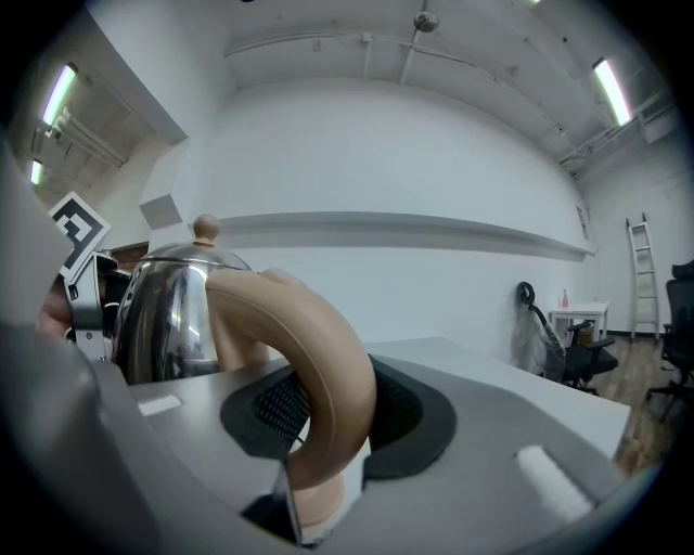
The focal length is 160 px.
Question: is the camera less than 20 in away from the point at 278,196
True or false?
Answer: false

Question: Depth estimate for the point at 406,169, please.
Answer: It's roughly 34.9 in from the lens.

Question: Compare the point at 437,359 with the point at 423,182: which one is closer to the camera?
Answer: The point at 437,359 is closer.

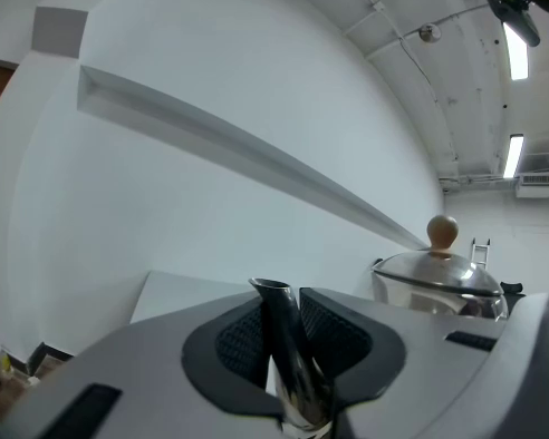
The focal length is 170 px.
Question: is the camera less than 70 in away from the point at 323,191
True or false?
Answer: true

Question: Depth estimate for the point at 321,126, please.
Answer: It's roughly 36.1 in from the lens.

Question: Compare the point at 199,267 with the point at 147,230: which one is closer to the camera?
Answer: The point at 147,230 is closer.

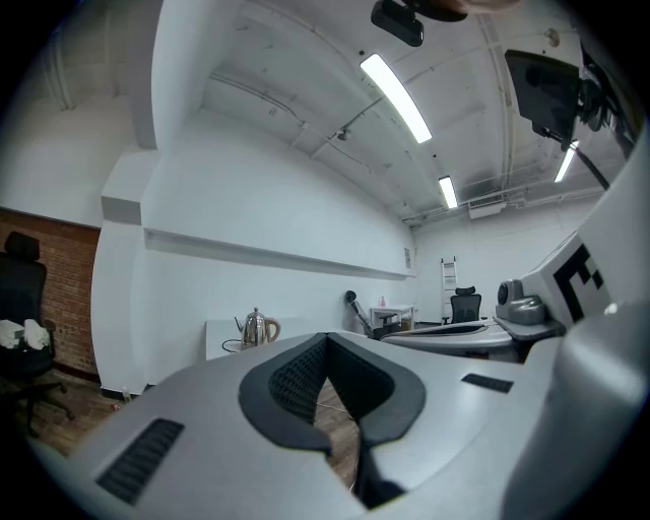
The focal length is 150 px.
Question: is the camera less than 39 in away from the point at 269,299
True or false?
Answer: false

Question: Depth estimate for the point at 329,258, please.
Answer: It's roughly 81.0 in from the lens.

Question: Compare the point at 333,288 with the point at 442,233: which one is closer to the camera?
Answer: The point at 333,288 is closer.

